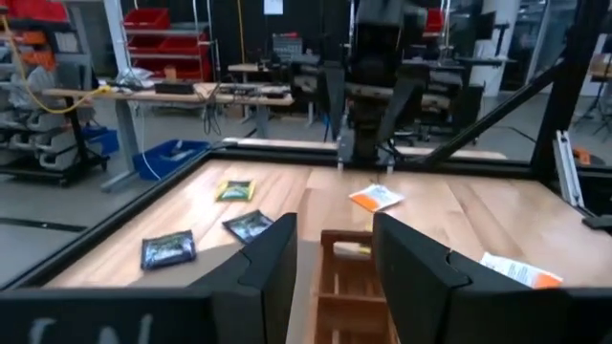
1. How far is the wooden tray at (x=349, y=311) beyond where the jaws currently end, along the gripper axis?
About 11.8cm.
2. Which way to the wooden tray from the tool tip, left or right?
Right.
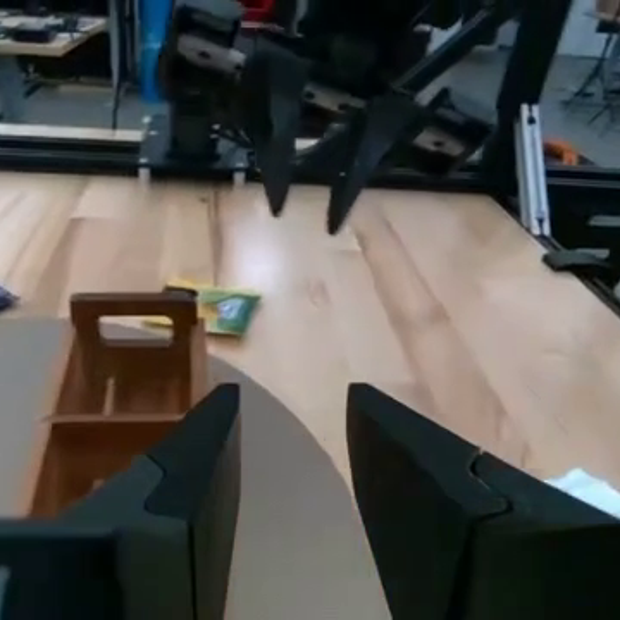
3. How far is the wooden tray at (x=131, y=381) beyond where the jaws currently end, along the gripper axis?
About 20.1cm.
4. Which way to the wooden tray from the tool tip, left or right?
Left.
